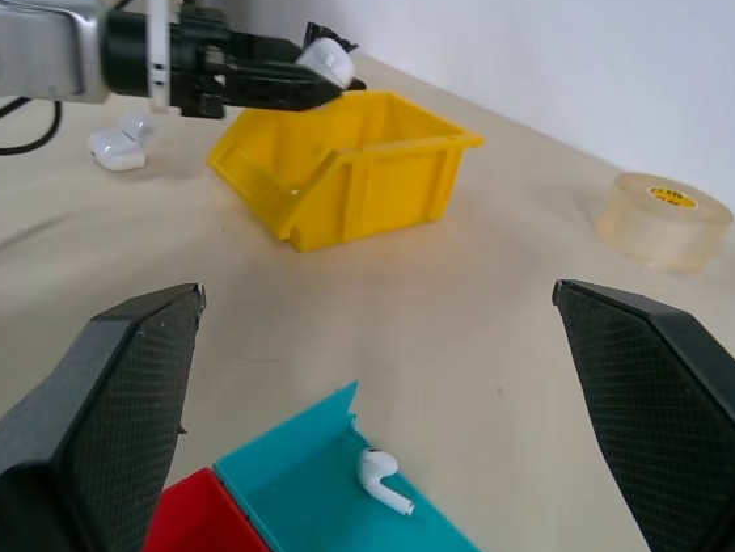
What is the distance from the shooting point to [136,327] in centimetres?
7.2

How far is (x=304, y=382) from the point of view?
28.4 centimetres

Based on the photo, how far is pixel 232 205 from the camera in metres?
0.442

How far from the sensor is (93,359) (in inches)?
2.58

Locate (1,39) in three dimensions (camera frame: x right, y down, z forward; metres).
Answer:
(-0.195, -0.126, 0.269)

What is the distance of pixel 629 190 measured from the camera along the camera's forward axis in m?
0.469

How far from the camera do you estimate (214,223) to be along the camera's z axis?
413 millimetres

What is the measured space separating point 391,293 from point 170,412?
0.966 feet

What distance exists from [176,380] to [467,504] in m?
0.188

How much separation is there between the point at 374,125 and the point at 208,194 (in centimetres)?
16.5

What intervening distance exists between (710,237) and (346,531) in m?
0.407

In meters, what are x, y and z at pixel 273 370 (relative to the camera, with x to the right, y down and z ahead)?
(-0.052, 0.053, 0.288)

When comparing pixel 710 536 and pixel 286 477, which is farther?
pixel 286 477

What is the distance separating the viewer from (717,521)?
0.203 feet

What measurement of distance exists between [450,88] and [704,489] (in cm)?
80.7

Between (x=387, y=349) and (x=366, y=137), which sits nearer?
(x=387, y=349)

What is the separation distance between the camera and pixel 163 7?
289 mm

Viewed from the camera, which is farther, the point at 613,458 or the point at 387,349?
the point at 387,349

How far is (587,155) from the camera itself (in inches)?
28.12

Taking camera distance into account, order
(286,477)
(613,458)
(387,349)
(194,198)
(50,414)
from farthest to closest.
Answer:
(194,198) > (387,349) > (286,477) > (613,458) > (50,414)

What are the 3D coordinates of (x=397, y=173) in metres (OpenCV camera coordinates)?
(0.023, -0.077, 0.390)

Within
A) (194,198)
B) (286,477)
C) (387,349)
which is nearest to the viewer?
(286,477)

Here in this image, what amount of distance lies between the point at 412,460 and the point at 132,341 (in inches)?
8.08
